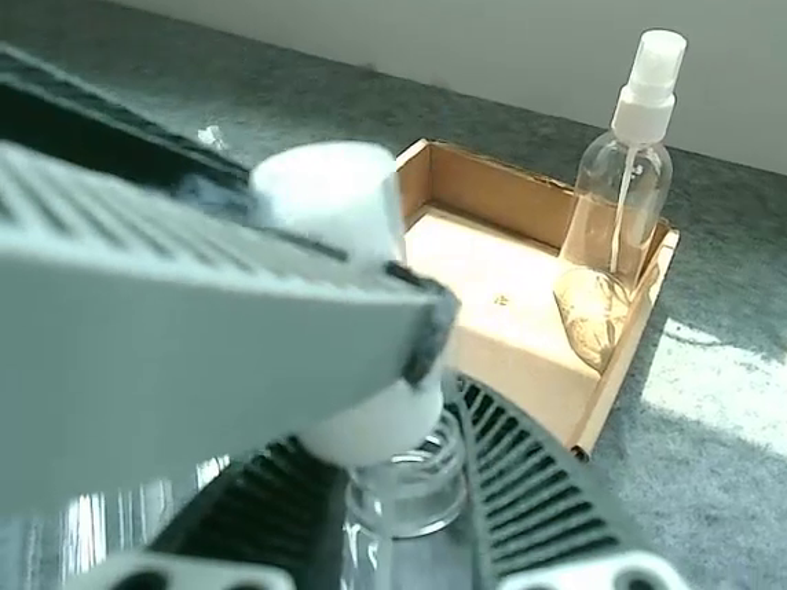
### Is the bottle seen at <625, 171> more than 2 centimetres wide? True or false?
true

### To put the cardboard box seen at <487, 222> where the bottle is, should it go right or left in the photo?
right

